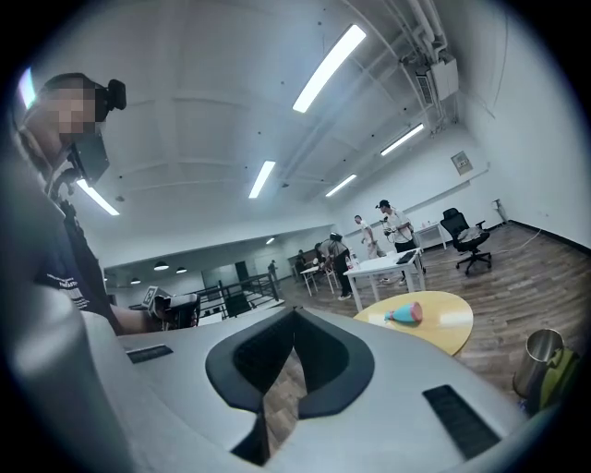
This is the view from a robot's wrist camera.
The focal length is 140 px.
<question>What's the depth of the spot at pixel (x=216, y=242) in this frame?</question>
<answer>448 cm</answer>
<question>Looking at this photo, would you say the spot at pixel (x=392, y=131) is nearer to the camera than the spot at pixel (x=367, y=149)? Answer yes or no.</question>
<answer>yes</answer>
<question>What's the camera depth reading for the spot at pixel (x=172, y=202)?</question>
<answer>391 cm</answer>
